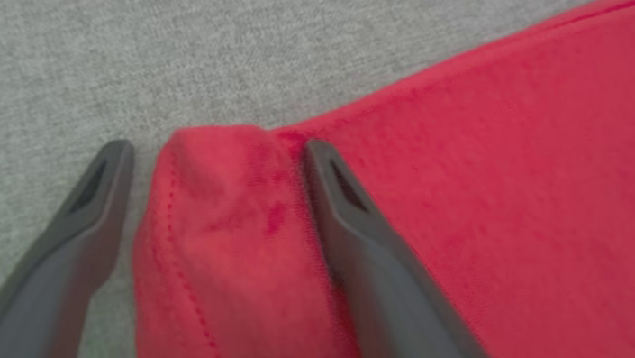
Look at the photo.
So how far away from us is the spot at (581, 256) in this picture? Approximately 11.4 centimeters
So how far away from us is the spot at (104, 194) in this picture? Approximately 7.9 centimeters
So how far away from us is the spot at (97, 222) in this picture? Approximately 7.5 centimeters
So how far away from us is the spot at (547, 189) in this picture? Approximately 11.6 centimeters
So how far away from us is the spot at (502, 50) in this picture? Approximately 12.4 centimeters
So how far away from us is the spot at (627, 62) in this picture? Approximately 13.1 centimeters
